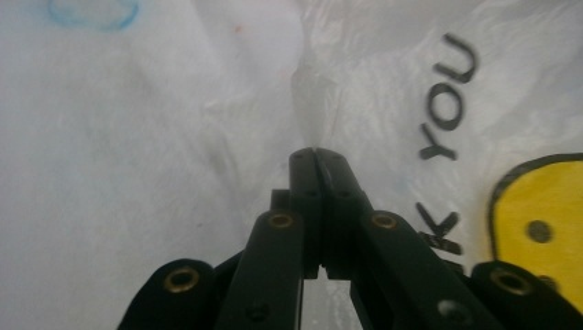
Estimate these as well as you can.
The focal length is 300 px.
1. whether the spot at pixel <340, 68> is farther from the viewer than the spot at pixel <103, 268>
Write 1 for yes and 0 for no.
1
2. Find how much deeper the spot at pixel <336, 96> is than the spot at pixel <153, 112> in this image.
27 mm
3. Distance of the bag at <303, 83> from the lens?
183 mm
